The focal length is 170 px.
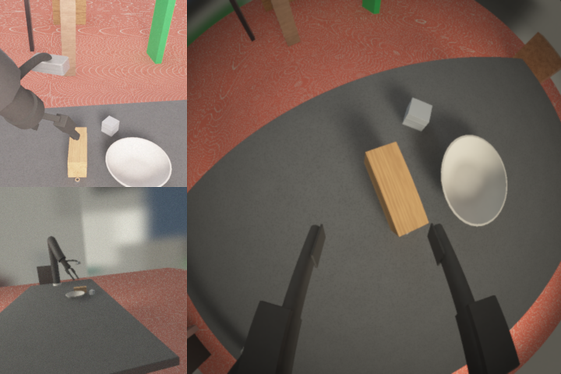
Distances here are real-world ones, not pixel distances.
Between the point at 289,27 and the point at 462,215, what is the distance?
160.5cm

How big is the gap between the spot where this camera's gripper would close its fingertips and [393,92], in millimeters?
242

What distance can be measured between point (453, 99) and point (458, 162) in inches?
5.18

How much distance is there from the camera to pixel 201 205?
20.0 cm

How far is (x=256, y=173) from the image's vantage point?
22.1cm

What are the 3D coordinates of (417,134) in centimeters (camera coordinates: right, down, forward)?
(7.0, -8.4, 25.1)

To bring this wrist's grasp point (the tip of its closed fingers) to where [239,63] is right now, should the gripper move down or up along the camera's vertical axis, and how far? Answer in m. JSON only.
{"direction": "up", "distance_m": 1.207}

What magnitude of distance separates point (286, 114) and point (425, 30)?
181.8 centimetres

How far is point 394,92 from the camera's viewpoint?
0.257 meters

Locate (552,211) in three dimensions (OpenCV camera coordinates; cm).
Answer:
(51.9, 7.1, 27.7)

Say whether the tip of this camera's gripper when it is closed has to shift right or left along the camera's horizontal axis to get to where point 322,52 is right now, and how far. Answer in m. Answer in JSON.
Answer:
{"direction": "left", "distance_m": 0.396}

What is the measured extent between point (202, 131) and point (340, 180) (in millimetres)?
1539

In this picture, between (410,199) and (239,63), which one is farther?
(239,63)

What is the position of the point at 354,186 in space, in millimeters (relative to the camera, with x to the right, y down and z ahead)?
(-28, -1, 234)

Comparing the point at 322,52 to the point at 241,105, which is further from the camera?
the point at 322,52

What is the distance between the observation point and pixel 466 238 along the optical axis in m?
0.242

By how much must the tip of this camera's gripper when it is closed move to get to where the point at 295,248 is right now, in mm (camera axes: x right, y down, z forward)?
(-119, 57, 93)

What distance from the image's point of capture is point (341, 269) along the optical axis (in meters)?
0.219

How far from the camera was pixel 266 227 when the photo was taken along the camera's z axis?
0.214 meters

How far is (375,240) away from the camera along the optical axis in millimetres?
229

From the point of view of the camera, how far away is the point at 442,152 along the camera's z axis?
0.252 m

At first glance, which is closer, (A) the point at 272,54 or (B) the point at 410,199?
(B) the point at 410,199

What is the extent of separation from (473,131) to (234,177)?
441 millimetres

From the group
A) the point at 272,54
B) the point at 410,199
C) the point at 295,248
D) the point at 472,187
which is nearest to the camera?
the point at 410,199

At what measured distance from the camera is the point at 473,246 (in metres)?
0.242

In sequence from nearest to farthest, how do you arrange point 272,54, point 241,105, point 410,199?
point 410,199
point 241,105
point 272,54

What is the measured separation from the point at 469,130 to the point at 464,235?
190 millimetres
